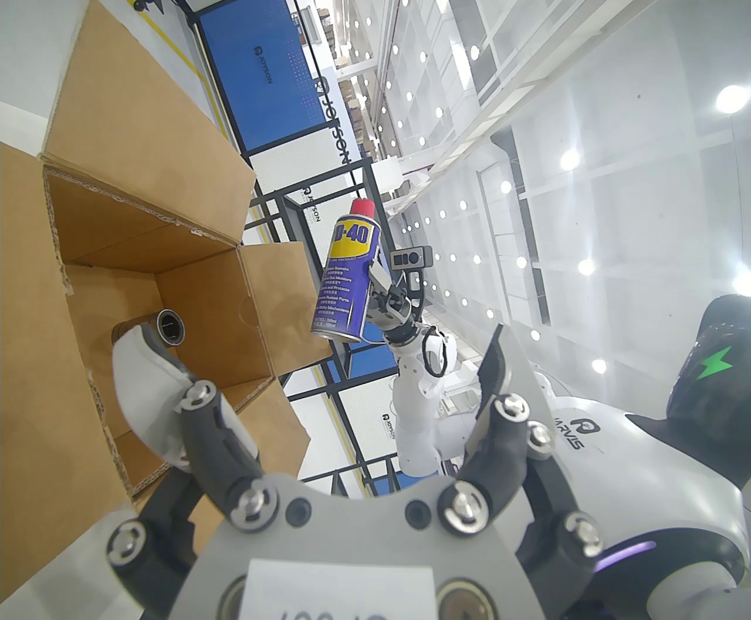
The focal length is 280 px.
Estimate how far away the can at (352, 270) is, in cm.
35.6
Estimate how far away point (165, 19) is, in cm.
201.6
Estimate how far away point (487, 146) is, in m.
4.87
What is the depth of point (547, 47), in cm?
311.8
